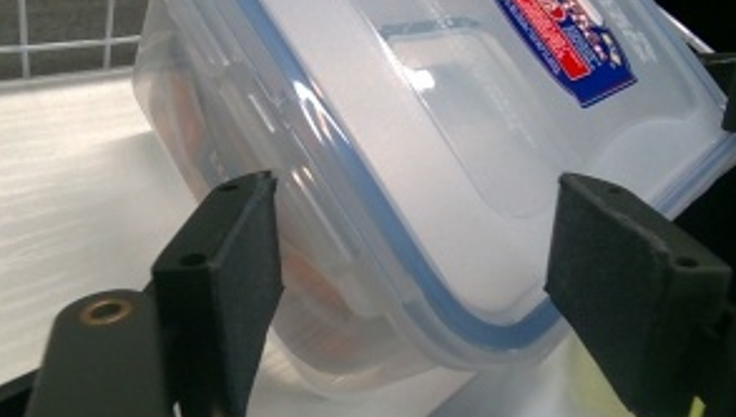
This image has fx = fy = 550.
deeper of point (x=604, y=393) and point (x=204, y=285): point (x=604, y=393)
measured depth of point (x=611, y=224) (millimetres): 93
point (x=614, y=224) depth value (millimetres): 92
viewer distance to point (x=56, y=302) (millimetres): 326
depth reading for point (x=48, y=149) (millimetres): 391
est. distance point (x=119, y=252) to point (x=614, y=224) (millimetres): 341
point (x=119, y=252) distance from lens (millimetres): 362
